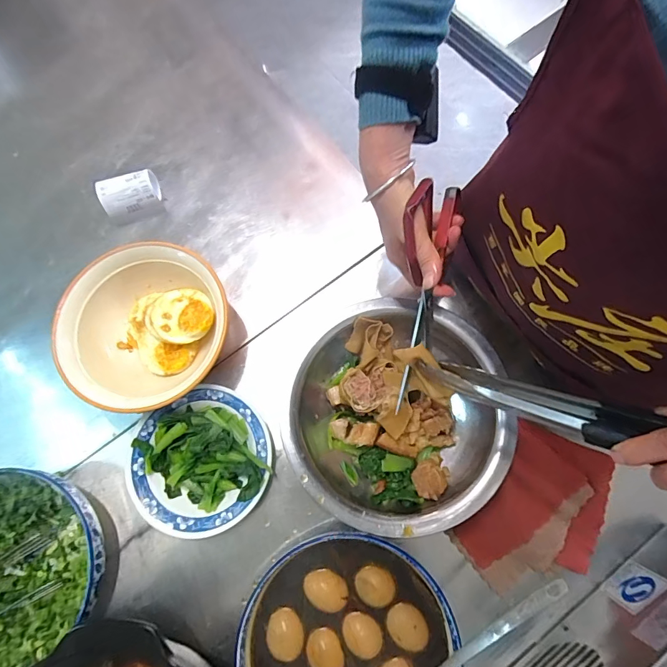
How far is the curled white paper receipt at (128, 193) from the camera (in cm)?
61.2
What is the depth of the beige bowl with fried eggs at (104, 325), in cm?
53.7
